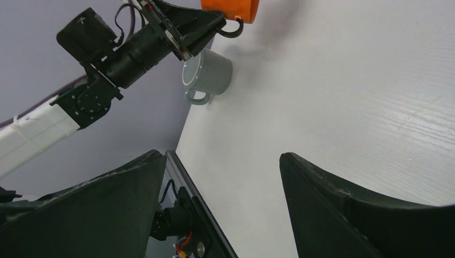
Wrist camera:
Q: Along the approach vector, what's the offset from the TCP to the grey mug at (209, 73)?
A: 0.331 m.
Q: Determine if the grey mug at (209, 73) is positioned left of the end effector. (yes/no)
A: yes
